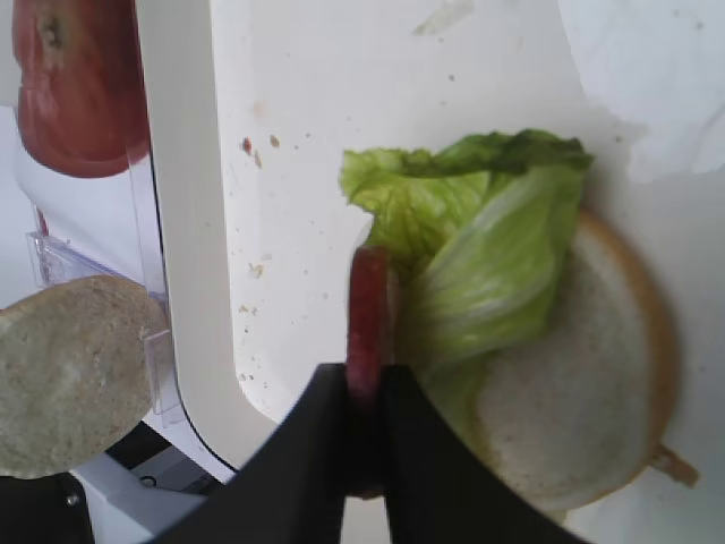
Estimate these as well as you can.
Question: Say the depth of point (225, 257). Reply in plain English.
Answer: Point (225, 257) sits about 23.3 cm away.

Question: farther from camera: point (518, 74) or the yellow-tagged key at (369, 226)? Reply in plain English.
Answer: I'd need a view that shows the yellow-tagged key, and this one doesn't.

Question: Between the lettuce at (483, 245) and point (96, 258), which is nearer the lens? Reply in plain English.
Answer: The lettuce at (483, 245) is nearer.

